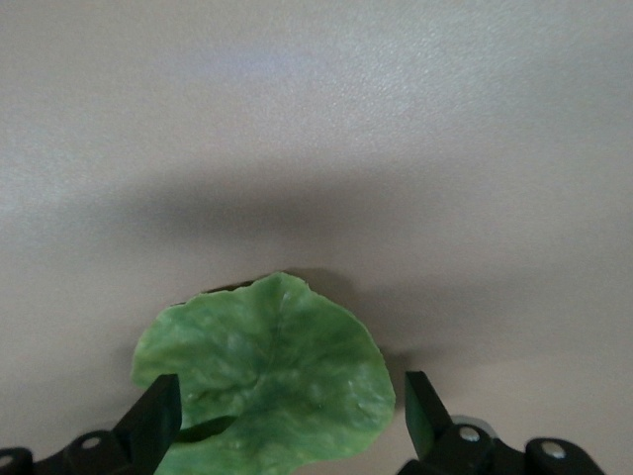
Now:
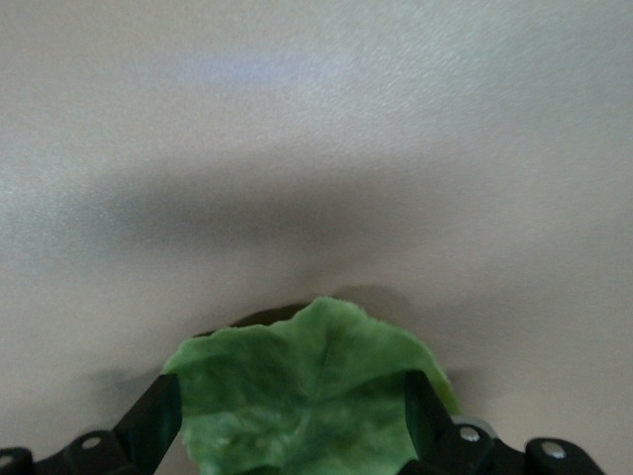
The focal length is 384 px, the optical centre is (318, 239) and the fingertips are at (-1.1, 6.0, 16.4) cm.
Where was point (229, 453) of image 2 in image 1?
[197, 405]
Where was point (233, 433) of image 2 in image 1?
[201, 389]
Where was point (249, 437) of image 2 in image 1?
[215, 393]
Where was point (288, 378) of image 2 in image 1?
[248, 341]
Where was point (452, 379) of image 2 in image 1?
[387, 355]
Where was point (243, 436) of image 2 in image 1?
[210, 392]
